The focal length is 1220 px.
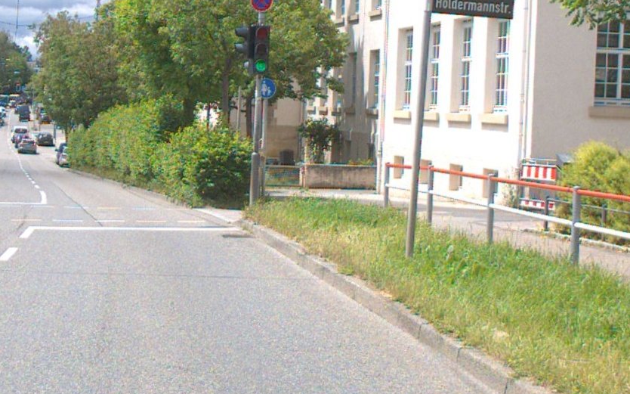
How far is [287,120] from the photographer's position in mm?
64257

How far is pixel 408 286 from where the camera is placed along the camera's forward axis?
10.6 m

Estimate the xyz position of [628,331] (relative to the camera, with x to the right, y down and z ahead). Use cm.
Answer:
(202, 83, 829)

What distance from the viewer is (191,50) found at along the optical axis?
27686mm

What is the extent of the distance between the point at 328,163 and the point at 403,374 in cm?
4016

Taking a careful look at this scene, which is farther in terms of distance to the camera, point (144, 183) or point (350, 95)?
point (350, 95)

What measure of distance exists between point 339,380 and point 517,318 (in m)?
1.59

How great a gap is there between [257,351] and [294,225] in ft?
25.7

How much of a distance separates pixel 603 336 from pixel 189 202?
1829cm

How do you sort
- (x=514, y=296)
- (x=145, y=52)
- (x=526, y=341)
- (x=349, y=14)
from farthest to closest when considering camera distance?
(x=349, y=14) → (x=145, y=52) → (x=514, y=296) → (x=526, y=341)

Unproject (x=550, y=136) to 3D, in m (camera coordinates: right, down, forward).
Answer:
(5.31, -1.33, 28.61)

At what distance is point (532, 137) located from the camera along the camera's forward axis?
28.6m

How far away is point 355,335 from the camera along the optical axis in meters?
9.54

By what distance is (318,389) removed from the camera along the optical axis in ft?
24.2

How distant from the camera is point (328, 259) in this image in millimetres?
13678

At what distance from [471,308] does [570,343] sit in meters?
1.58

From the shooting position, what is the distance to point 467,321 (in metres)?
8.99

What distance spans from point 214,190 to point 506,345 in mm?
17683

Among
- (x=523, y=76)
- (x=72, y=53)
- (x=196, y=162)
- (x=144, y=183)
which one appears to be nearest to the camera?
(x=196, y=162)

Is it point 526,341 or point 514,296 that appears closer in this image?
point 526,341

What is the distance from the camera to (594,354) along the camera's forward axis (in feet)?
24.9

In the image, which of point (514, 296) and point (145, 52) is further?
point (145, 52)

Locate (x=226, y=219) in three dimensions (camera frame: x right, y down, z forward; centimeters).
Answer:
(-155, 38, 2145)
